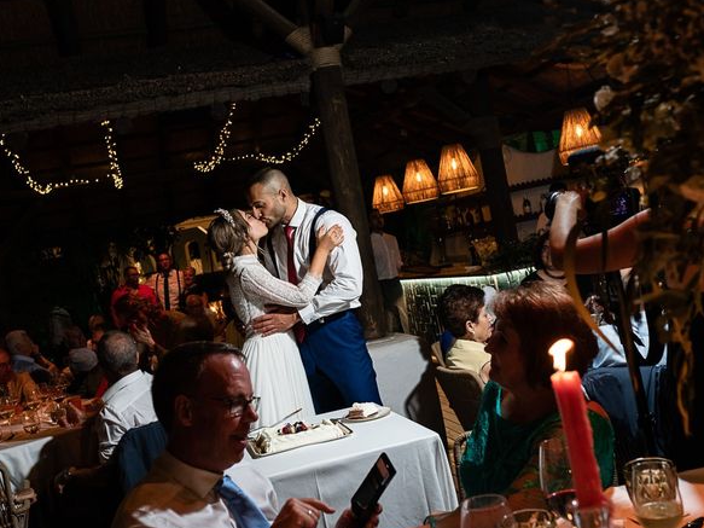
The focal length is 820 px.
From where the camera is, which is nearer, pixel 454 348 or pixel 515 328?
pixel 515 328

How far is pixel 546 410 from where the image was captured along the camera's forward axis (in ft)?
6.88

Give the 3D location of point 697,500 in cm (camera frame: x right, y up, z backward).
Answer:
(69, -48, -166)

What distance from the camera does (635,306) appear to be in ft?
3.19

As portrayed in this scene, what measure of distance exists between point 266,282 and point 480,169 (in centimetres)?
967

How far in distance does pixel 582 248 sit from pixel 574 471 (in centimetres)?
98

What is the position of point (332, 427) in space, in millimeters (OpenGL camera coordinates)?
(-76, -635, -3197)

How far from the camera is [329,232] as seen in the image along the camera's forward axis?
4.17 metres

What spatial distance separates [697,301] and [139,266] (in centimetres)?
1810

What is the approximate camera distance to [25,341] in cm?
754

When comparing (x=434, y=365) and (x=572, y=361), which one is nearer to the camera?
(x=572, y=361)

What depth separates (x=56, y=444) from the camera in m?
4.80

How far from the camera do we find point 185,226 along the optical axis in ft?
70.4

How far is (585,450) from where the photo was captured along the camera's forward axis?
35.6 inches

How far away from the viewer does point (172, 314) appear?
26.2ft

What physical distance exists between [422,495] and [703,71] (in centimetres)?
248

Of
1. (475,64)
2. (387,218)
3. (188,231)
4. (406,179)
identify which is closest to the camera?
(475,64)

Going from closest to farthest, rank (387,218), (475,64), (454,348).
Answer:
(454,348), (475,64), (387,218)

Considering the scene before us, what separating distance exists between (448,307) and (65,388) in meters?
3.43

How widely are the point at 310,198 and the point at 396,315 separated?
5.72 meters

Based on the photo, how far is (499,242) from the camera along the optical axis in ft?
32.5

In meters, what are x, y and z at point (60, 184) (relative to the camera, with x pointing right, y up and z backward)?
(-4.41, 1.21, -12.37)
